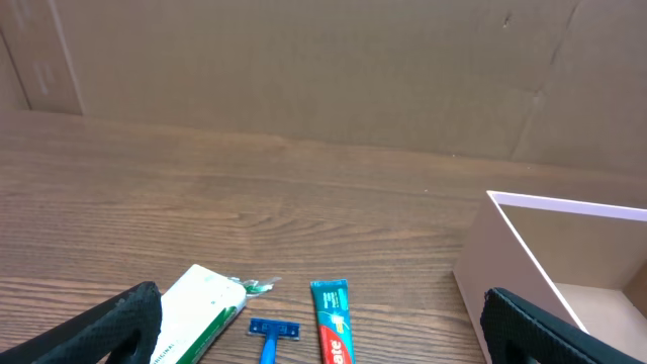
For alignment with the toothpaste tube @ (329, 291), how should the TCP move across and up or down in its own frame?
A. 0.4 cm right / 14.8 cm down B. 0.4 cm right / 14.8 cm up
A.
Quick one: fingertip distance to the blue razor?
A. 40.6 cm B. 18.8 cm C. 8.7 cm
B.
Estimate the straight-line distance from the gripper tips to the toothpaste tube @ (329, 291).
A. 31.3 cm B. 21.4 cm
B.
